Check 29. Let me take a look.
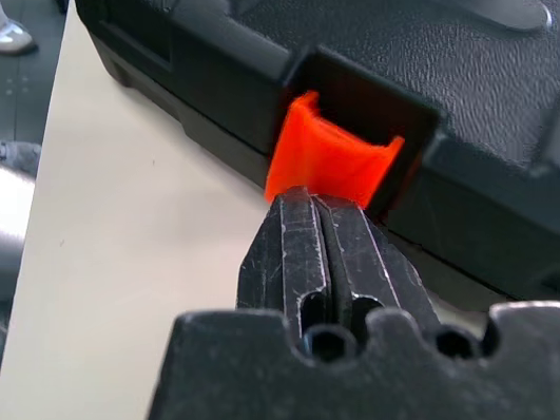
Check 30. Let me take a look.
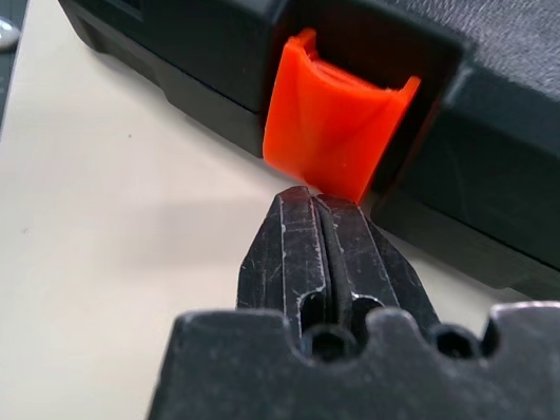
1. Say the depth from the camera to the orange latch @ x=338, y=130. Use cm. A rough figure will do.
8cm
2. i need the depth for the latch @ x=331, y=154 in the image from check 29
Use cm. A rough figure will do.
11cm
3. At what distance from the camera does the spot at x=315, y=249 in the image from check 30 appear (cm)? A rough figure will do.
7cm
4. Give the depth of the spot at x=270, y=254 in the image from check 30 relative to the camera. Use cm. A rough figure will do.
7cm
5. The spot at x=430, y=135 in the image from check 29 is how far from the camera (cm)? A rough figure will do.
10cm
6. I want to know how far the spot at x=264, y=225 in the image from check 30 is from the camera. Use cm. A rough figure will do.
8cm
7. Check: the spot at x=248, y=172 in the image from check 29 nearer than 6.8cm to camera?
nope
